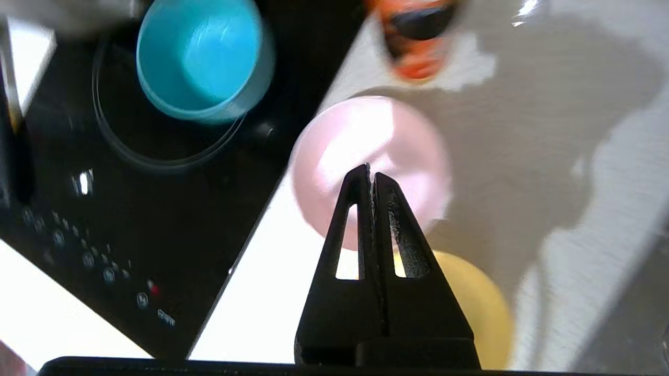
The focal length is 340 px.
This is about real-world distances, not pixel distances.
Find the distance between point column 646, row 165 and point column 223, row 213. approx 14.4 inches
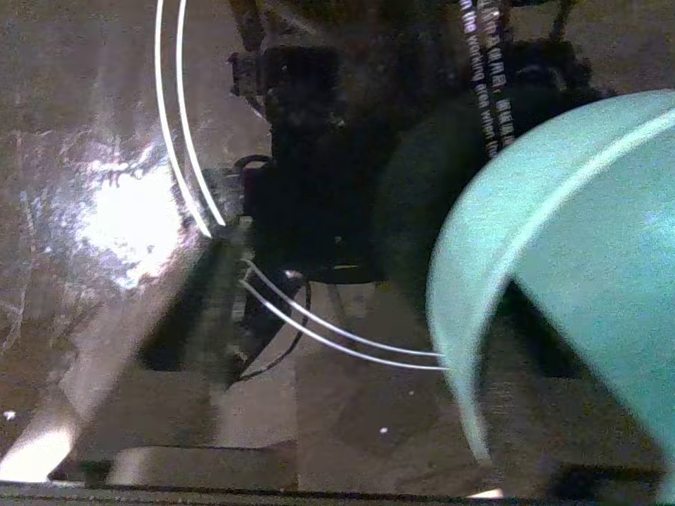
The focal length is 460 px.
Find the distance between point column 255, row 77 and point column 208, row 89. approx 0.5 inches
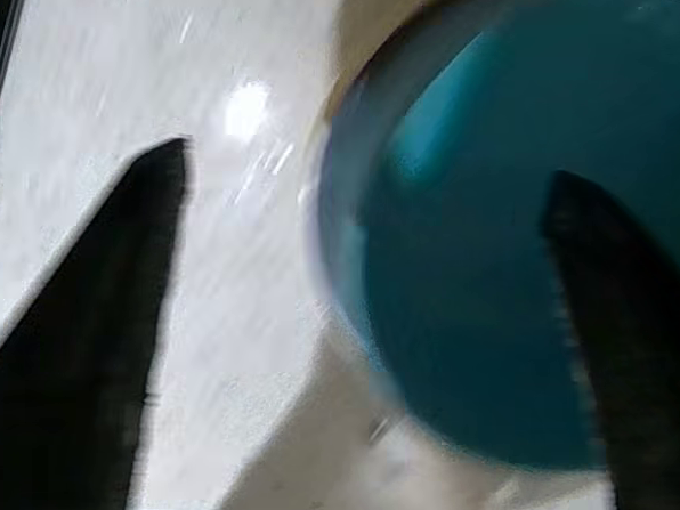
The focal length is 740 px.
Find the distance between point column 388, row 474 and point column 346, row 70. approx 6.3 inches
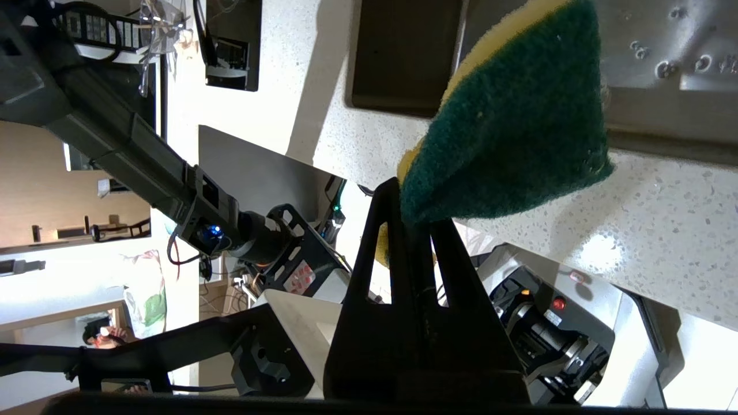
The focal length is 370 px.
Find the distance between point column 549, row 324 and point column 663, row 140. approx 28.0 inches
